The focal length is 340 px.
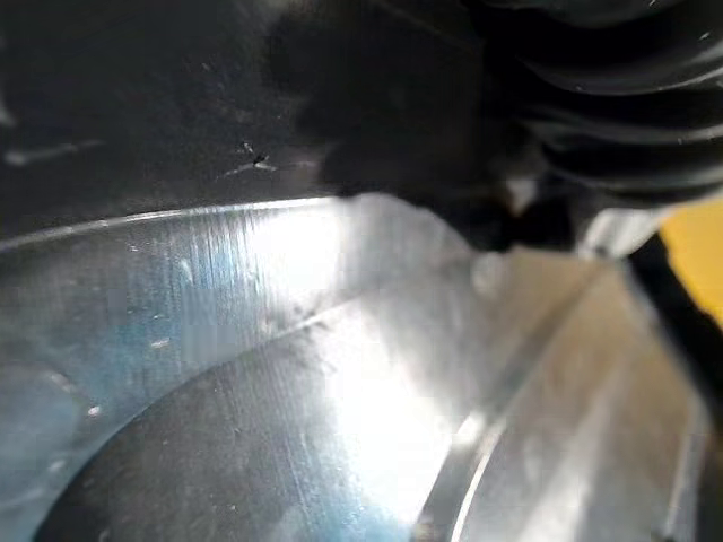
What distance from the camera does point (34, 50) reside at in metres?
0.031

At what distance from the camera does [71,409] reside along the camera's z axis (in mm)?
36

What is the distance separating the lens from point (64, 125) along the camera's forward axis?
0.110ft

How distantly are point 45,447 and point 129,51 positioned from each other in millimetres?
42

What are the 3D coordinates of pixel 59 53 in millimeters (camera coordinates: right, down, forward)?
(-30, -22, 32)

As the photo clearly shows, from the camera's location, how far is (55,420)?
0.115 ft

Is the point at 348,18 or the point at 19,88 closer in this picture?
the point at 19,88

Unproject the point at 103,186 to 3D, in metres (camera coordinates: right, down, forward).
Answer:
(-0.029, -0.010, 0.037)

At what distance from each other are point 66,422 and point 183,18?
4.6 cm

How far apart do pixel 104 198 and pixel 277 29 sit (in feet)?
0.101

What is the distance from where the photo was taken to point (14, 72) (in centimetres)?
3.0

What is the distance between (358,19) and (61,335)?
0.058 metres

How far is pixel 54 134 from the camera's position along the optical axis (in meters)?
0.033

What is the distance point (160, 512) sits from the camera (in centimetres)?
4.2

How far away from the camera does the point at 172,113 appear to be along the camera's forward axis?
40 millimetres

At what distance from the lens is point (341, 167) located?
0.061 metres

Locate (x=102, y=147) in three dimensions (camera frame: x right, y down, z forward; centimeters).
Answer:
(-2.9, -1.4, 3.6)

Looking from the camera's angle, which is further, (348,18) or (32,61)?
(348,18)

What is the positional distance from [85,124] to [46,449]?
0.033m
